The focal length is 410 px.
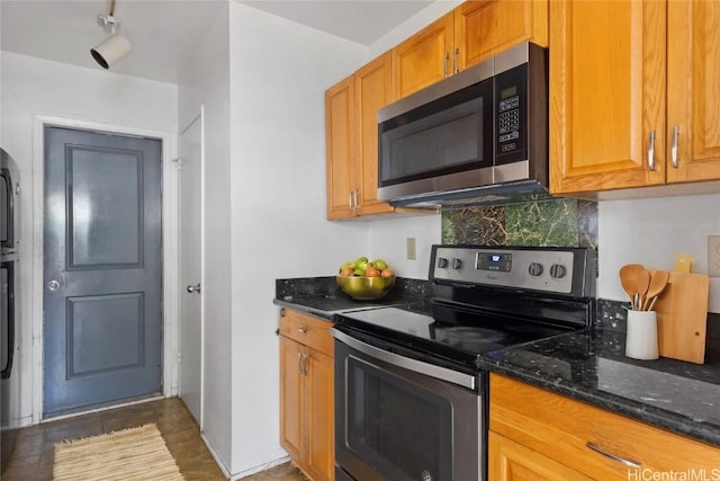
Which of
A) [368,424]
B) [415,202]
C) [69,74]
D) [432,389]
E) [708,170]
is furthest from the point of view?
[69,74]

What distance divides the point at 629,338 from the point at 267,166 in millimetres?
1822

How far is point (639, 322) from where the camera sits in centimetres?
114

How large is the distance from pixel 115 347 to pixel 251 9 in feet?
8.64

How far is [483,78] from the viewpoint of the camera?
144 cm

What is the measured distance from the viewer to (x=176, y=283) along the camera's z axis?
3.37 meters

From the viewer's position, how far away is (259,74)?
2252 mm

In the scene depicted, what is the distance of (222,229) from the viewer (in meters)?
2.27

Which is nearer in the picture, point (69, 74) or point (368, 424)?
point (368, 424)

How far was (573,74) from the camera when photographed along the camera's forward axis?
124 centimetres

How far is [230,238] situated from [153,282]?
157 centimetres

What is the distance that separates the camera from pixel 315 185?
2447mm

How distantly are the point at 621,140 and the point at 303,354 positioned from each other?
1.59 m

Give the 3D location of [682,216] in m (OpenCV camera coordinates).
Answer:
(1.00, -0.07, 1.28)

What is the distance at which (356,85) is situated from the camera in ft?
7.18

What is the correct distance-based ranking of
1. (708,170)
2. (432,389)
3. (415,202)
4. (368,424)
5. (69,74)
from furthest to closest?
(69,74) > (415,202) > (368,424) > (432,389) > (708,170)

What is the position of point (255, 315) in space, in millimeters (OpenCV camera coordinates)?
(-562, 407, 2221)

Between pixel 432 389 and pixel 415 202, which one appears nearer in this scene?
pixel 432 389

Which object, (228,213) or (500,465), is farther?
(228,213)

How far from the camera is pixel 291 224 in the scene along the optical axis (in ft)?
7.71

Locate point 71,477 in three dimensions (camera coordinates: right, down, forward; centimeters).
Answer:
(-154, 126, 220)

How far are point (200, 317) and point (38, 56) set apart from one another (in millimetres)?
2141

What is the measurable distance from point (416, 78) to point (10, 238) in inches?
97.0
